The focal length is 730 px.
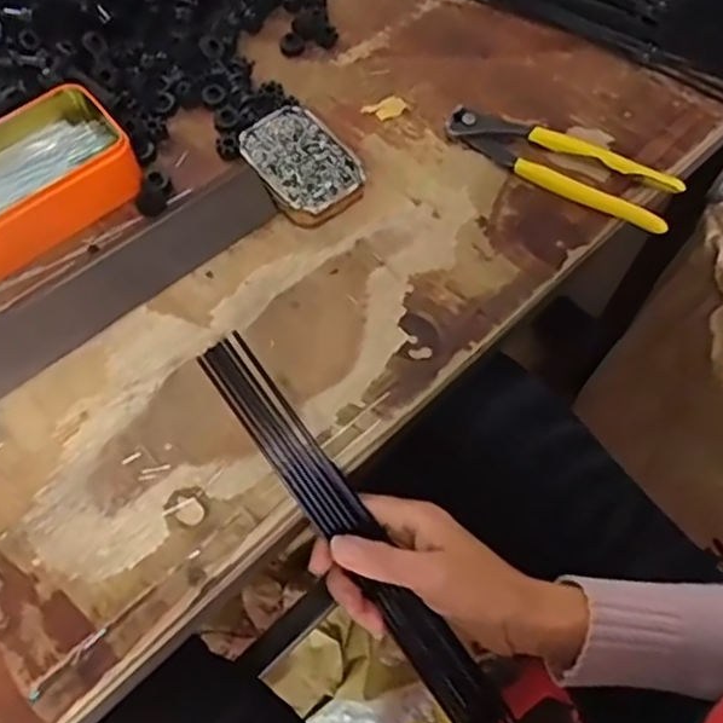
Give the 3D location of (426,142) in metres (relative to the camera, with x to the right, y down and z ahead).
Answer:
(0.047, -0.159, 0.518)

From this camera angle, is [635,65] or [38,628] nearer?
[38,628]

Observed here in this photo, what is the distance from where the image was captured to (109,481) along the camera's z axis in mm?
419

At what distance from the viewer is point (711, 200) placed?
733mm

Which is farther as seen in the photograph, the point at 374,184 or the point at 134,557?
the point at 374,184

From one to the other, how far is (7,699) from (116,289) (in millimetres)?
227

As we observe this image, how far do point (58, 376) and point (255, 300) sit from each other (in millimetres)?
129

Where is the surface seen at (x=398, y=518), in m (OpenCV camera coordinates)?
(0.021, 0.090, 0.429)

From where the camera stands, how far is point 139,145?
0.50 m

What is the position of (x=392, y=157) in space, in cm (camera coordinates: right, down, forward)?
(2.2, -14.6, 51.3)

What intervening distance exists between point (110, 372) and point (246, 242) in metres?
0.12

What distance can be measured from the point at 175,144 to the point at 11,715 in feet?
1.20

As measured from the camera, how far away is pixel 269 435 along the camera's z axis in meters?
0.40

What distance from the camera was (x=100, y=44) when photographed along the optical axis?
20.37 inches

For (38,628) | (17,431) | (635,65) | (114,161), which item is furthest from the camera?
(635,65)

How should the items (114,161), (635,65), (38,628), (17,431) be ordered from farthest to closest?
1. (635,65)
2. (114,161)
3. (17,431)
4. (38,628)

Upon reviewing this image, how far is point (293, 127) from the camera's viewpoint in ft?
1.64

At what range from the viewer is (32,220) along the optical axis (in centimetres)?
46.4

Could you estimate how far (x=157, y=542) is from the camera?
1.324 feet

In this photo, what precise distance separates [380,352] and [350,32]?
0.28 meters

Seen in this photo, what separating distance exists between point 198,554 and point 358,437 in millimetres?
110

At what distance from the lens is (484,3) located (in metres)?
0.57

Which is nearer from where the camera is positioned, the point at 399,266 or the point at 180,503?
the point at 180,503
